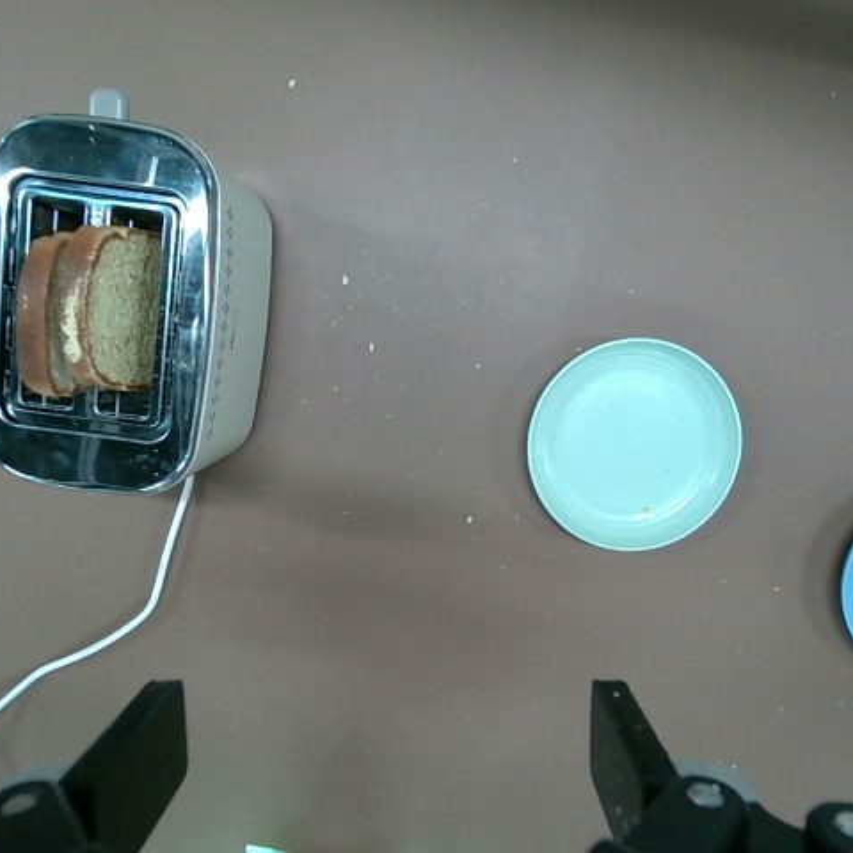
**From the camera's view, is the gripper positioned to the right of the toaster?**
yes

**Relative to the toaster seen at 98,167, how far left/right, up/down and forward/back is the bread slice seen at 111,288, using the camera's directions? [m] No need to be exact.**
right 0.01 metres, down 0.08 metres, back 0.01 metres

